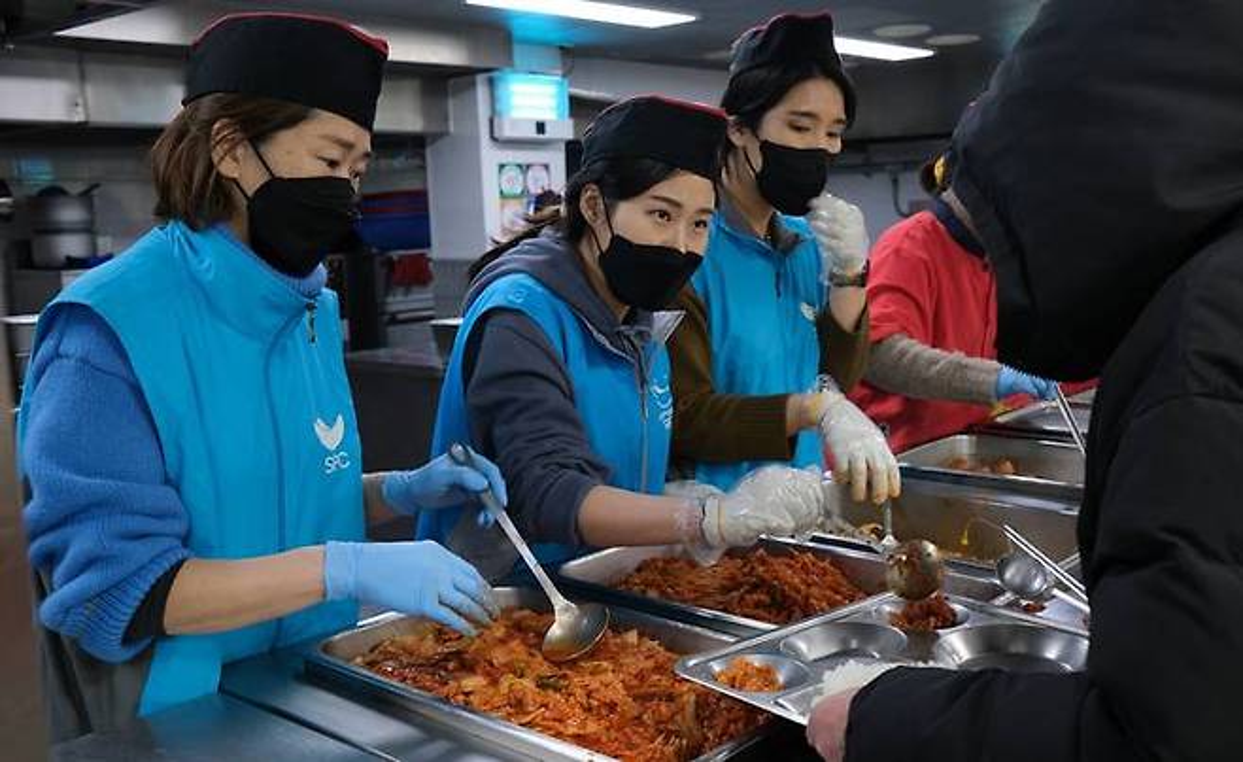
Which has the larger distance to the camera, pixel <218, 583> or pixel <1087, 135>?
a: pixel <218, 583>
b: pixel <1087, 135>
=> a
How far from the camera would you say the metal serving spoon near <565, 613> is?
a: 3.94 m
b: 1.32 m
c: 2.74 m
d: 1.90 m
=> d
For this image, is the camera closer to pixel <250, 447> or not, when compared with pixel <926, 375>?
a: Yes
b: No
=> a
What distance is the blue latex glove near <408, 581> from the camera at?
a: 3.53 m
b: 1.79 m
=> b
Report the point-to-point distance between pixel <250, 447> and the metal serving spoon near <565, 613>.
a: 0.18 m
b: 0.59 m
c: 0.27 m
d: 0.40 m
=> d
How far is it from the blue latex glove near <408, 581> over to pixel <926, 375>?
a: 0.79 m
b: 1.29 m
=> b
Find the real distance, not the image one, between pixel <1087, 135> and pixel <218, 583>.
a: 0.97 m
b: 0.50 m
c: 1.90 m
d: 0.25 m
=> a
